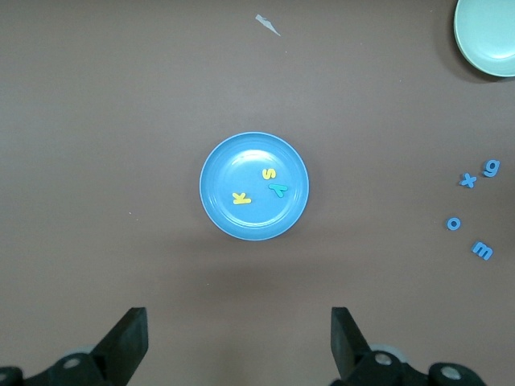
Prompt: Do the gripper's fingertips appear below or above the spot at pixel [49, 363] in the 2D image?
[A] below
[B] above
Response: [B]

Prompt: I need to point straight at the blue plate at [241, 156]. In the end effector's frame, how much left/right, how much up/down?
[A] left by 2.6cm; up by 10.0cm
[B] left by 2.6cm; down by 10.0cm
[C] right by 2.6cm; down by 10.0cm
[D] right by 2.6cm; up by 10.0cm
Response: [A]

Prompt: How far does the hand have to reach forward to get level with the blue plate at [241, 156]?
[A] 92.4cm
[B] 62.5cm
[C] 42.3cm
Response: [C]

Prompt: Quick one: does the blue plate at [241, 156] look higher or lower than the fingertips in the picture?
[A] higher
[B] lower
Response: [A]

